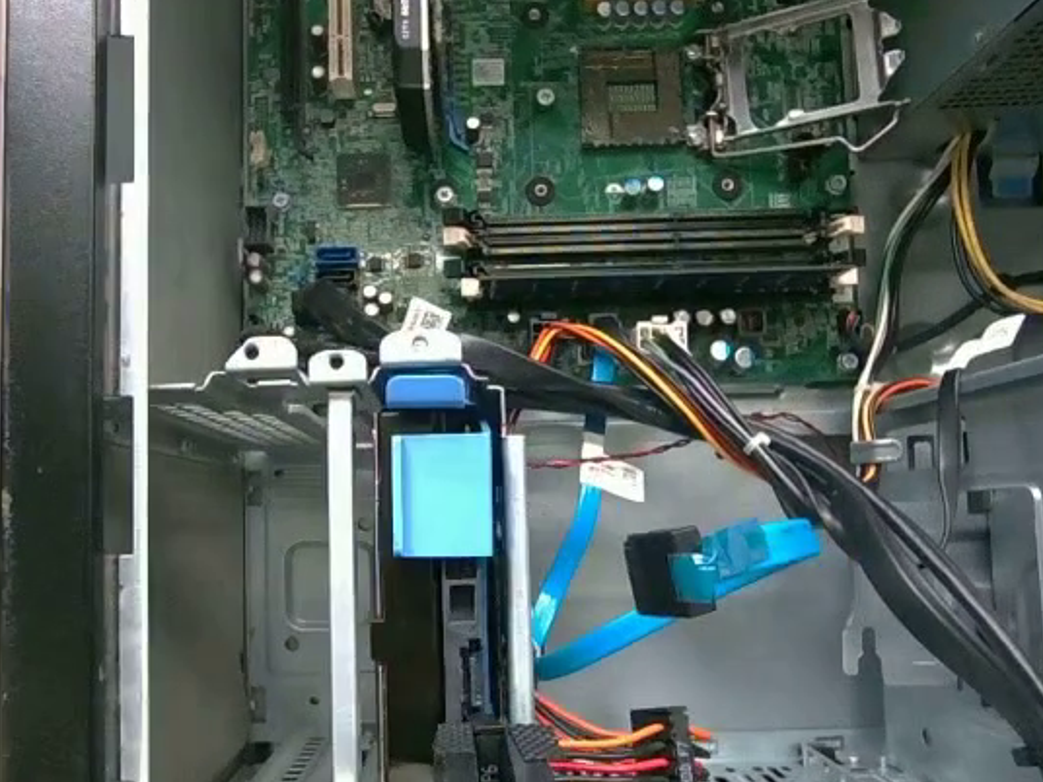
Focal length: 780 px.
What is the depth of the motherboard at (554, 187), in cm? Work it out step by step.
True size ≈ 24.2 cm
Opposite edges: (246, 187), (851, 187)
Size in pixels = 851 - 246 = 605 px
Depth = focal length · true size / size in pixels = 780 · 24.2 / 605 = 31.2 cm
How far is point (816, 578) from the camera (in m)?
0.315
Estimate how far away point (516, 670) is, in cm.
17.1
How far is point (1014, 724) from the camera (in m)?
0.187
